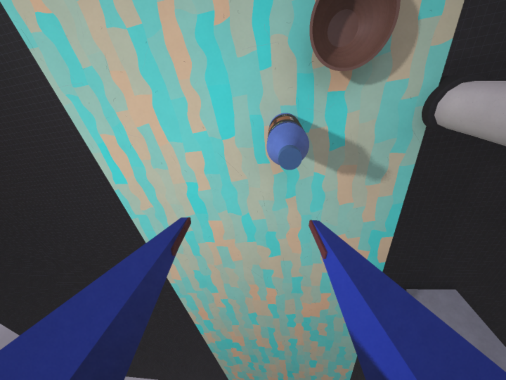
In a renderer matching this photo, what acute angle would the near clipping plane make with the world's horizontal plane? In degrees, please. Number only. 31
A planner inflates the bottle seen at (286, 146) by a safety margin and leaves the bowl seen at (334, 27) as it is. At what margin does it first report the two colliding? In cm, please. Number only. 8.5
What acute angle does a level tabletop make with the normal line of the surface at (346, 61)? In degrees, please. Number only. 34
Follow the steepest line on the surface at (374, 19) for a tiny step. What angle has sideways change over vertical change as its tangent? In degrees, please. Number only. 39
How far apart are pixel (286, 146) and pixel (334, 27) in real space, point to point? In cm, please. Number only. 22.4
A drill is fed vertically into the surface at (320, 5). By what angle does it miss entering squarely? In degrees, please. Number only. 61
